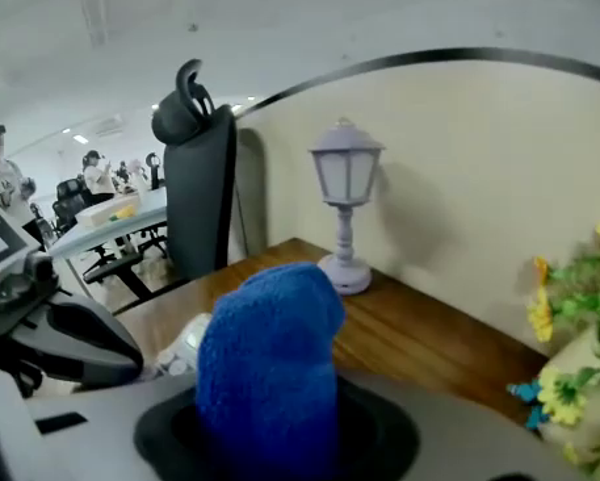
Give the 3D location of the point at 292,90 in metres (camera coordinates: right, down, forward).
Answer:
(-0.009, -0.258, 0.301)

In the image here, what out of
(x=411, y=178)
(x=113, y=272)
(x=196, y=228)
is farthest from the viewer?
(x=113, y=272)

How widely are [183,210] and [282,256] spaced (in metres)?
0.397

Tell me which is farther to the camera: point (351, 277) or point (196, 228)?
point (196, 228)

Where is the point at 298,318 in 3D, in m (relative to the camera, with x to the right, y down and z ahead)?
(0.000, 0.034, 0.083)

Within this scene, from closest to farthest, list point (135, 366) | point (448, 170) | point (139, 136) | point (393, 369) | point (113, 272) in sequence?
1. point (135, 366)
2. point (393, 369)
3. point (448, 170)
4. point (113, 272)
5. point (139, 136)

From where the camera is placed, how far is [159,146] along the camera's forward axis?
11.448 feet

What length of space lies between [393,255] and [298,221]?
19.4cm

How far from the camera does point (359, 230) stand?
11.48 inches

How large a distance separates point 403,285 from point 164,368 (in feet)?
0.926

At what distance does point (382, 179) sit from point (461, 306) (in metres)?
0.182

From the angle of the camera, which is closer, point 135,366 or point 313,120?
point 135,366

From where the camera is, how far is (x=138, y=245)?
82.33 inches

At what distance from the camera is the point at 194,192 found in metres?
0.462

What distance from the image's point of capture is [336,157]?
17.9cm

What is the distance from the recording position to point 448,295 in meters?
0.207

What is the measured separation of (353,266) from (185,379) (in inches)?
8.69

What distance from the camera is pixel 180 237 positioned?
0.575 metres

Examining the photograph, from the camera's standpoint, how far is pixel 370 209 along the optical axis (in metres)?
0.266

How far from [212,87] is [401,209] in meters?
3.760

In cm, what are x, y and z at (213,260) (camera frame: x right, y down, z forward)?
(-20.2, 4.6, 43.3)

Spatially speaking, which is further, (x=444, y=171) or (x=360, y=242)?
(x=360, y=242)

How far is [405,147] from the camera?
0.208 meters
